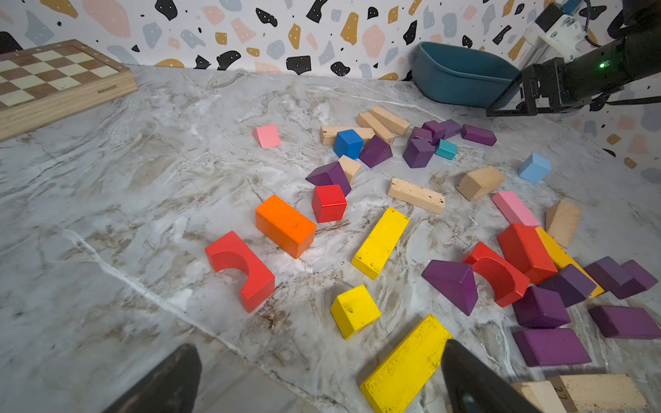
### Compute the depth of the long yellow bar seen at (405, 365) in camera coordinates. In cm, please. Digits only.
18.6

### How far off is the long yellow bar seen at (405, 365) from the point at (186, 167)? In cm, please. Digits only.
29.4

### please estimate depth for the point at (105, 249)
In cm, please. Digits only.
20.4

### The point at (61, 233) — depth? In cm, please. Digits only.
20.5

